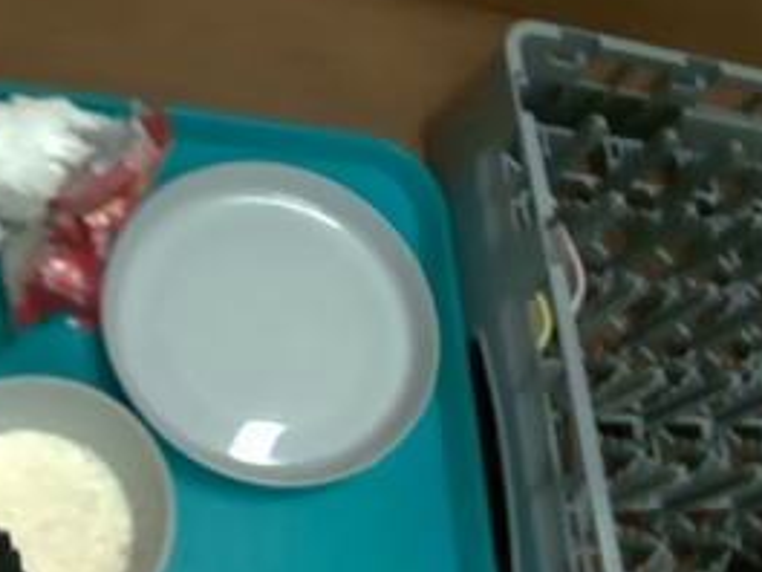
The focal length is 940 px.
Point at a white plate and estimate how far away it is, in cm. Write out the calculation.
Pixel: (266, 290)
Edges: (105, 323), (434, 323)
Size in pixels = 434 - 105 = 329 px
Actual size ≈ 18.5 cm
Distance = focal length · actual size / size in pixels = 940 · 18.5 / 329 = 52.9 cm
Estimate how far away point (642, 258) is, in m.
0.632
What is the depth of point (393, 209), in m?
0.588
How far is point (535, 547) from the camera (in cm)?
47.1
